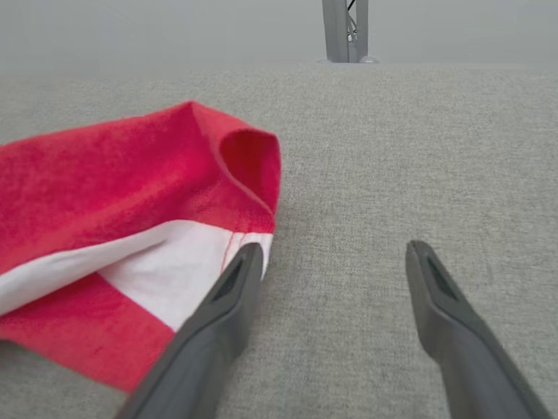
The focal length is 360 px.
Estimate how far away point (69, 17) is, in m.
0.58
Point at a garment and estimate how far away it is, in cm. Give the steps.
Location: (55, 239)
Opposite edges: (66, 131), (78, 371)
Span in the image = sqrt((78 - 66)**2 + (371 - 131)**2) = 240 px
Real span ~ 7.8 cm
Depth = focal length * real span / span in the image = 360 * 7.8 / 240 = 11.7 cm
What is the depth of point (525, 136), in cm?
20.8
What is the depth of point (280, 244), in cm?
15.8
